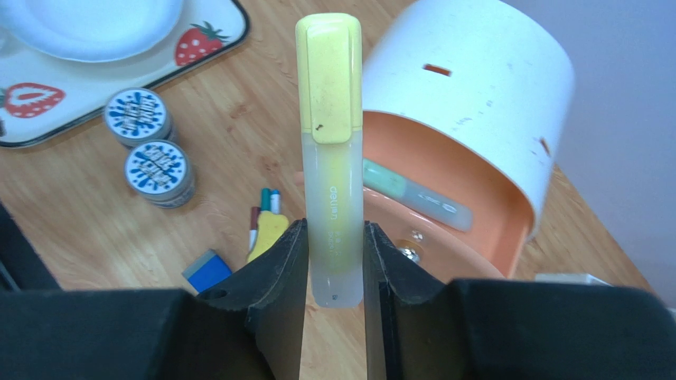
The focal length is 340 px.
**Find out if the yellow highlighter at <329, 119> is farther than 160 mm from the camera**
No.

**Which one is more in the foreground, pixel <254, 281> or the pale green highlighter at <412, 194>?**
pixel <254, 281>

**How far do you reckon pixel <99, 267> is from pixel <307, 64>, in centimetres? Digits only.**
39.5

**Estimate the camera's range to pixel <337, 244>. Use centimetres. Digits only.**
14.1

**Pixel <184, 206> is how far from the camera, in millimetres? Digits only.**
425

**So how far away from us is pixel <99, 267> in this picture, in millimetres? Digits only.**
385

